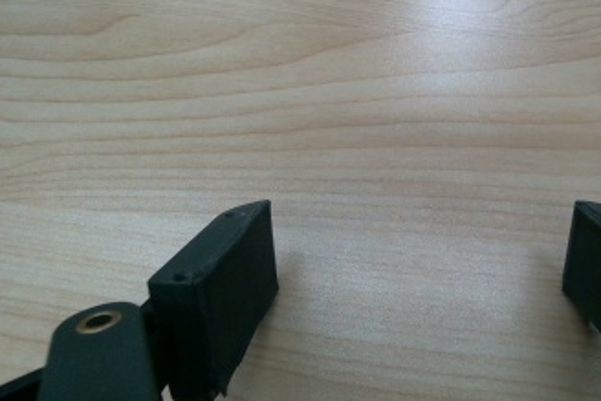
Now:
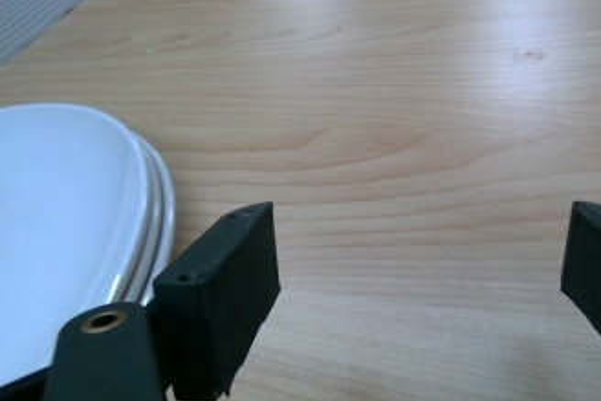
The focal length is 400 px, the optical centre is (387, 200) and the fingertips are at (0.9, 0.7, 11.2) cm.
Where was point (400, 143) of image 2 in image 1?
[223, 34]
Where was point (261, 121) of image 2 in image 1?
out of view
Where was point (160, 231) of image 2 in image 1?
out of view
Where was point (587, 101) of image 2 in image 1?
out of view
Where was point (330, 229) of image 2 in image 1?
[113, 133]
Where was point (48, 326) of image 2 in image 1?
out of view
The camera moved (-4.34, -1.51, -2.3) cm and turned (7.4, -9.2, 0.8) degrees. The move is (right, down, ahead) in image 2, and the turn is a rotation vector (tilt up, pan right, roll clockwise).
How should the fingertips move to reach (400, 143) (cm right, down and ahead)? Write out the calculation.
In image 1: (223, 34)
Lens distortion: small
Corrected for the turn = (223, 34) rotated by (-7.4, 9.2, -0.8) degrees = (297, 100)
Disparity in x = 297 - 400 = -103 px
Pixels from centre = 297 - 387 = -90 px
Depth = (focal length * move right - pixels from centre * move ahead) / disparity = (400 * (-4.34) - (-90) * (-2.3)) / (-103) = (-1736 - 207) / (-103) = -1943 / (-103) = 18.9 cm
Right of the camera = (x - centre x) * depth / focal length = (400 - 387) * 18.9 / 400 = 0.6 cm
Down from the camera = (y - centre y) * depth / focal length = (143 - 200) * 18.9 / 400 = -2.7 cm
Offset = (right, down, depth) - fingertips = (0.6, -2.7, 18.9) - (0.9, 0.7, 11.2) = (-0.3, -3.4, 7.7) cm
Is that point where the fingertips would close? no
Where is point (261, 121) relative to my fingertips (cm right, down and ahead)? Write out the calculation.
In image 1: out of view, so can't triangulate
Estimated depth ~ 21.4 cm
Right of the camera = (x - centre x) * depth / focal length = (261 - 387) * 21.4 / 400 = -6.7 cm
Down from the camera = (y - centre y) * depth / focal length = (121 - 200) * 21.4 / 400 = -4.2 cm
Offset = (right, down, depth) - fingertips = (-6.7, -4.2, 21.4) - (0.9, 0.7, 11.2) = (-7.6, -4.9, 10.2) cm
Is that point where the fingertips would close? no
